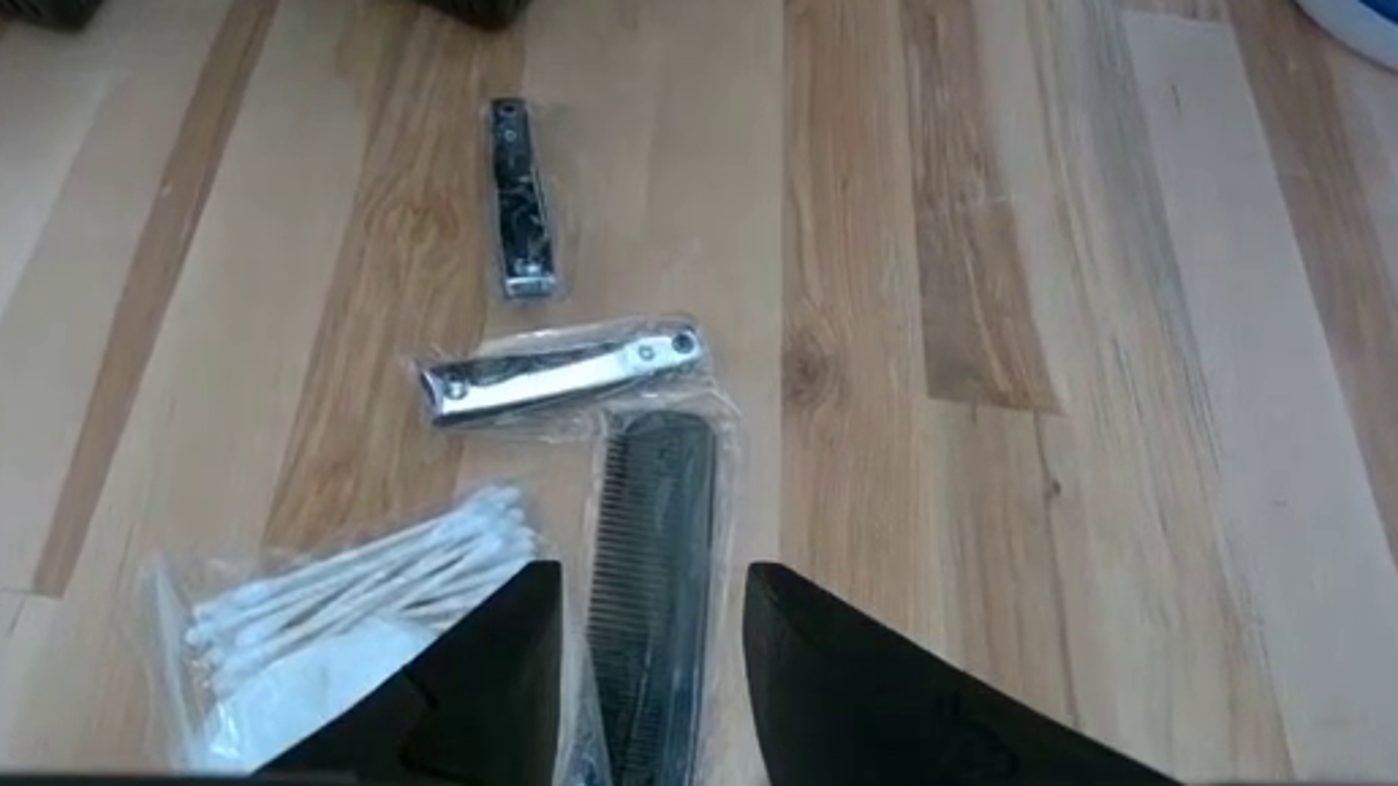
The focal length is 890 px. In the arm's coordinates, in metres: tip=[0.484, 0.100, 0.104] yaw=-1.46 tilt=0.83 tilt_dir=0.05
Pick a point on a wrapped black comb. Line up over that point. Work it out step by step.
Wrapped black comb: pixel (640, 526)
Spot straight below the gripper: (582, 740)
Error right in the image ≈ 0.015 m
Error up in the image ≈ 0.055 m
Image right, in the arm's axes = (cos(yaw), sin(yaw)) = (cos(-1.46), sin(-1.46)) = (0.111, -0.994)
Image up, in the arm's axes = (-sin(yaw), cos(yaw)) = (0.994, 0.111)
Move = error right × image right + error up × image up = 0.015 × (0.111, -0.994) + 0.055 × (0.994, 0.111) = (0.056, -0.009) m
Goal = tip + move = (0.484, 0.100) + (0.056, -0.009) = (0.540, 0.091) m
Distance to move = √(0.056² + (-0.009)²) = 0.057 m
Lined up before moving (within 0.02 m)? 0.057 ≥ 0.02, so no
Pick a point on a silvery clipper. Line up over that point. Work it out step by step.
Silvery clipper: pixel (558, 376)
Spot straight below the gripper: (582, 740)
Error right in the image ≈ -0.007 m
Error up in the image ≈ 0.095 m
Image right, in the arm's axes = (cos(yaw), sin(yaw)) = (cos(-1.46), sin(-1.46)) = (0.111, -0.994)
Image up, in the arm's axes = (-sin(yaw), cos(yaw)) = (0.994, 0.111)
Move = error right × image right + error up × image up = -0.007 × (0.111, -0.994) + 0.095 × (0.994, 0.111) = (0.094, 0.018) m
Goal = tip + move = (0.484, 0.100) + (0.094, 0.018) = (0.578, 0.118) m
Distance to move = √(0.094² + 0.018²) = 0.096 m
Lined up before moving (within 0.02 m)? 0.096 ≥ 0.02, so no
